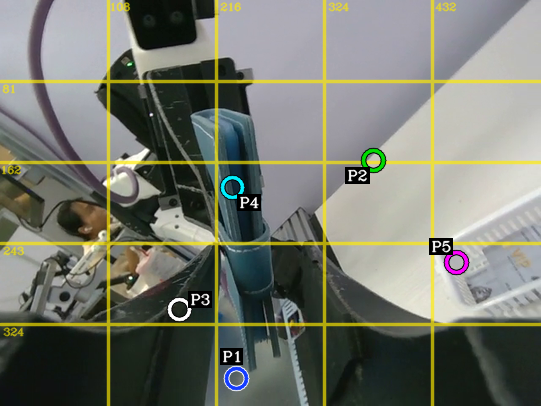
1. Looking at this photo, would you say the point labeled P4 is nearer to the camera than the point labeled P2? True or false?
true
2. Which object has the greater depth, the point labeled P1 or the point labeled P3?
That would be the point labeled P1.
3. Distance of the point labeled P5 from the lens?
Depth: 0.431 m.
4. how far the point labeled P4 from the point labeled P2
It comes to 0.692 m.
